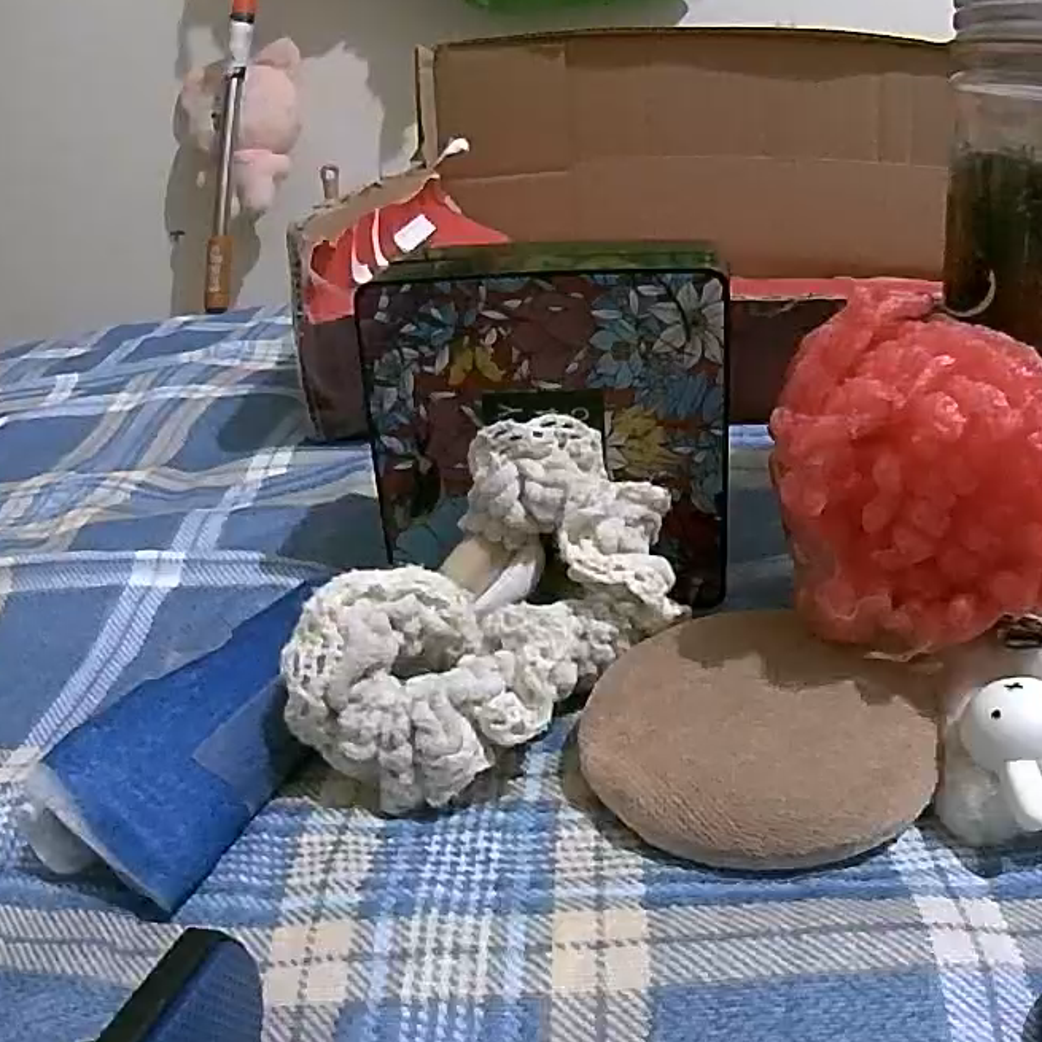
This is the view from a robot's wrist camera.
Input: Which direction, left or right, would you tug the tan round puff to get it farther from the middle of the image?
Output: Right.
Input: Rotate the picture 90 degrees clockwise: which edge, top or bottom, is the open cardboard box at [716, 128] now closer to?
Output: Bottom.
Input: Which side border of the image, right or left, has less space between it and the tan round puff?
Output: Right.
